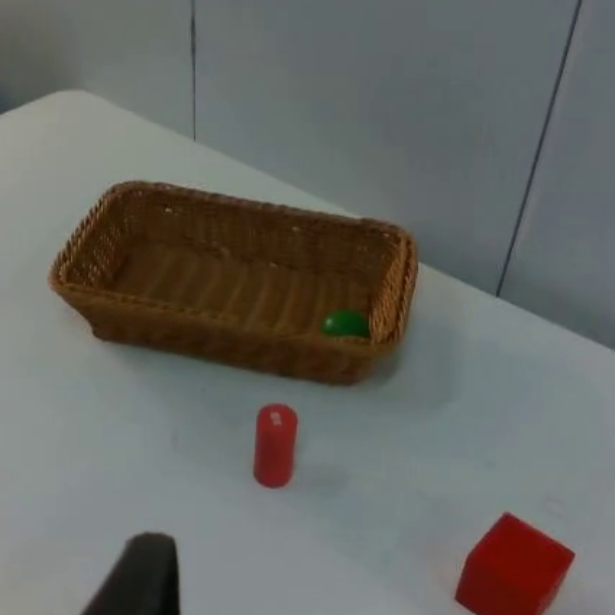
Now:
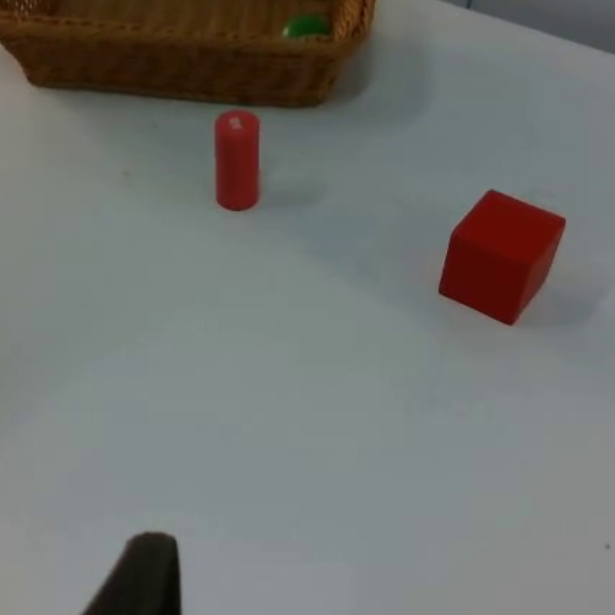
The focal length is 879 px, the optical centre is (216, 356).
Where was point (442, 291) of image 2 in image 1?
[457, 599]
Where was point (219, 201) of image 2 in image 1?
[255, 476]
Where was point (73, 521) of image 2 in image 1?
out of view
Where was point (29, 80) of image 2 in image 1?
[95, 334]
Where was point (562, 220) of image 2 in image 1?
[571, 554]
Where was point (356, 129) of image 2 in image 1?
[386, 413]
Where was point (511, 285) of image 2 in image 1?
[521, 612]
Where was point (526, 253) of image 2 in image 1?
[535, 587]
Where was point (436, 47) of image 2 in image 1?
[464, 333]
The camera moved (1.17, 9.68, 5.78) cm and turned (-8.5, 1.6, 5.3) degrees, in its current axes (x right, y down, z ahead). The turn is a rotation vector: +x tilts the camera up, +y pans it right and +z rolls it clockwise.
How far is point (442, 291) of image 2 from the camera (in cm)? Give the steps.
Match in image 1: (457, 599)
Lens distortion: small
With the camera's turn undone = (457, 599) rotated by (8.5, -1.6, -5.3) degrees = (439, 441)
Shift in y = 441 - 291 = 150 px
Pixels from centre = 441 - 356 = 85 px
Depth = (focal length * move down - pixels from centre * move ahead) / shift = (879 * 9.68 - 85 * 5.78) / 150 = (8508.72 - 491.3) / 150 = 8017.42 / 150 = 53.4 cm
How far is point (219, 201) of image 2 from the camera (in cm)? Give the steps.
Match in image 1: (255, 476)
Lens distortion: small
With the camera's turn undone = (255, 476) rotated by (8.5, -1.6, -5.3) degrees = (235, 342)
Shift in y = 342 - 201 = 141 px
Pixels from centre = 342 - 356 = -14 px
Depth = (focal length * move down - pixels from centre * move ahead) / shift = (879 * 9.68 - (-14) * 5.78) / 141 = (8508.72 - (-80.92)) / 141 = 8589.64 / 141 = 60.9 cm
